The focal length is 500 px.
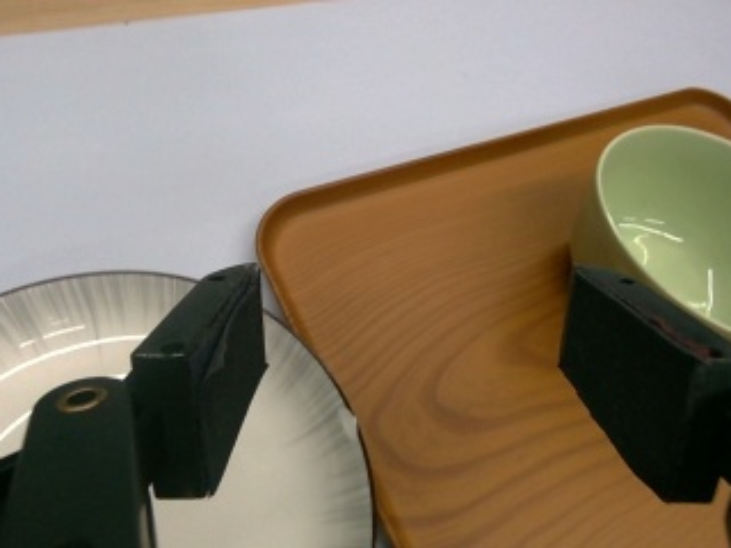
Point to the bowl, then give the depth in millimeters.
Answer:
(713,229), 270 millimeters

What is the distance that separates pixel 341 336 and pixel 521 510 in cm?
10.5

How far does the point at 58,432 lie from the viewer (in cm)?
6.0

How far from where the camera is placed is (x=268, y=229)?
0.243 meters

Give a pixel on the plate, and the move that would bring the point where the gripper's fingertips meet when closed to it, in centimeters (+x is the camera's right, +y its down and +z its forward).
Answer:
(5,366), offset (-14.6, 2.8, 7.2)

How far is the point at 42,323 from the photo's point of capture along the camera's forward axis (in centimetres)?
18.9

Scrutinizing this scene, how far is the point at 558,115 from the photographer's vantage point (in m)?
0.343

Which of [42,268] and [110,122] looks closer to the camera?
[42,268]

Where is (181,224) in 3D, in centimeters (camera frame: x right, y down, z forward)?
(-9.1, -2.4, 24.4)

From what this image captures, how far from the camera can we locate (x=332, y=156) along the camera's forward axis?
11.21 inches

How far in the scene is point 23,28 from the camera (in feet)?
0.951

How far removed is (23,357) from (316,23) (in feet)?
0.913

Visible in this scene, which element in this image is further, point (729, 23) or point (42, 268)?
point (729, 23)

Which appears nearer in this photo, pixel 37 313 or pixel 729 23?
pixel 37 313

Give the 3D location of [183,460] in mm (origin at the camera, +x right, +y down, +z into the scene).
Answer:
(-27, 27, 72)

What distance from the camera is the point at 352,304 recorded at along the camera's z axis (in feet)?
0.777

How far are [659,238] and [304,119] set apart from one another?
0.216m

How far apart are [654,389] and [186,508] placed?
162mm

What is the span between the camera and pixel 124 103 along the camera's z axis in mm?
276
